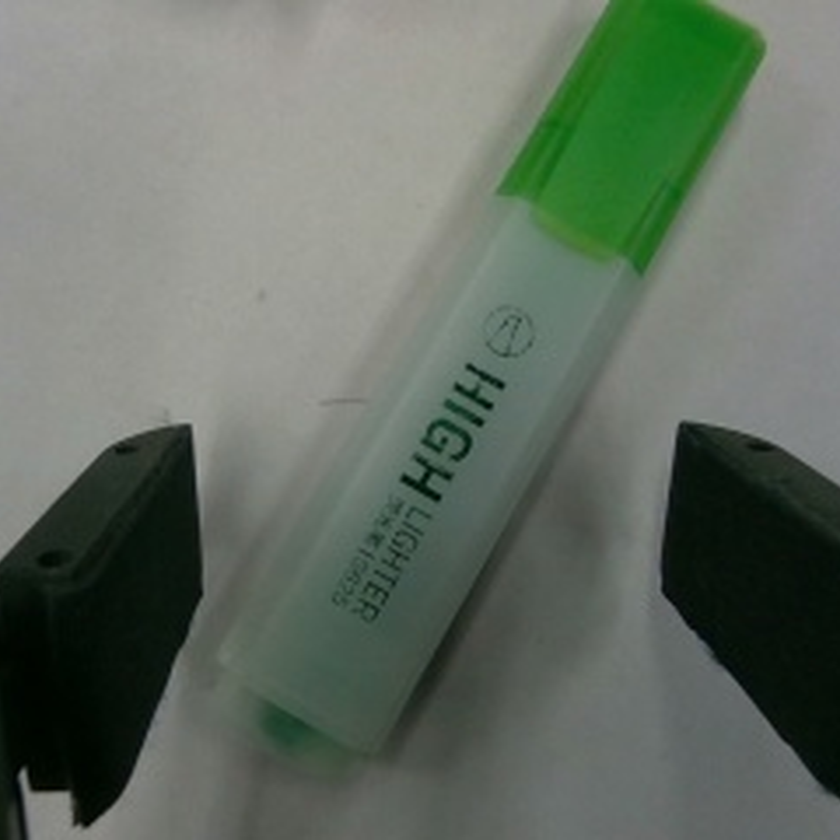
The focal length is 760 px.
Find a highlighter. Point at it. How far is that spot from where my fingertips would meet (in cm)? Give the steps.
Where the fingertips would meet: at (439, 471), depth: about 11.4 cm
Highlighter: at (397, 533), depth: about 10.1 cm
Ahead = object depth - fingertip depth = 10.1 - 11.4 = -1.3 cm
Right of the fingertips: about -0.7 cm
Down from the fingertips: about 0.7 cm
Total distance = sqrt(ahead^2 + right^2 + down^2) = sqrt((-1.3)^2 + (-0.7)^2 + 0.7^2) = 1.6 cm
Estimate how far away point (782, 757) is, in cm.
11.3
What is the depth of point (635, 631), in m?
0.114
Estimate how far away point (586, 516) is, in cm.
11.5
